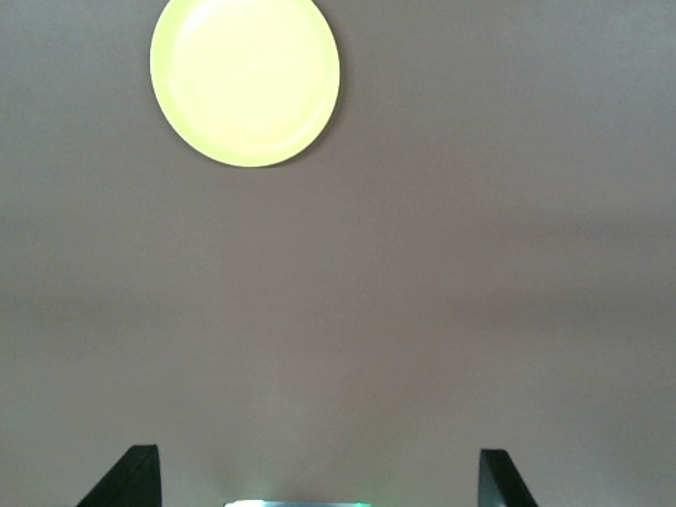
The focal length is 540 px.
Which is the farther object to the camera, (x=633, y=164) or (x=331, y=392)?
(x=331, y=392)

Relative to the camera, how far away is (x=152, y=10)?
54.0cm

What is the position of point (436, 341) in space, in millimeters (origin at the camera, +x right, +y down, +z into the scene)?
(118, 104, 639)

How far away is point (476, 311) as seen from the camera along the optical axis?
0.626m

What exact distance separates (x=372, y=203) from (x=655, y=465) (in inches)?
20.20

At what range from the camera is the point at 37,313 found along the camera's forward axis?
0.645 meters

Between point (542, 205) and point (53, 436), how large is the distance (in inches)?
26.00

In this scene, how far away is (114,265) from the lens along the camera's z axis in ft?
2.045

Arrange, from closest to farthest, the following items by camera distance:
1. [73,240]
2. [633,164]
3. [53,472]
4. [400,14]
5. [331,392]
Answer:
[400,14] < [633,164] < [73,240] < [331,392] < [53,472]

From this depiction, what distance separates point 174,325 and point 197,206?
0.487ft

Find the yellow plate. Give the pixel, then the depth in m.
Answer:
(246, 66), 0.549 m

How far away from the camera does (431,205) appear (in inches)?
23.19

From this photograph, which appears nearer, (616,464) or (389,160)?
(389,160)

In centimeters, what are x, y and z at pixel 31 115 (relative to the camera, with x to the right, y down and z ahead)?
(-31.7, -14.3, 57.5)

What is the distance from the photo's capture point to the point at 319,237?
60.5 centimetres

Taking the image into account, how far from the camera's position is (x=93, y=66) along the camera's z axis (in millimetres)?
558

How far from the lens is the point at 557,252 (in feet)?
1.971

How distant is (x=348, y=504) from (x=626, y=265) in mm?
465
